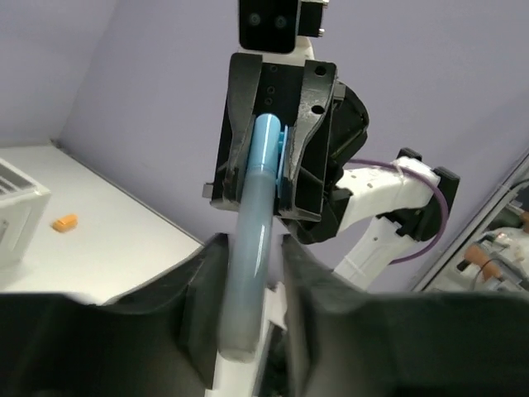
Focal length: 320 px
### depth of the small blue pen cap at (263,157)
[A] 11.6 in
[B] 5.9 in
B

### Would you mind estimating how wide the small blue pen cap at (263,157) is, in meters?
0.013 m

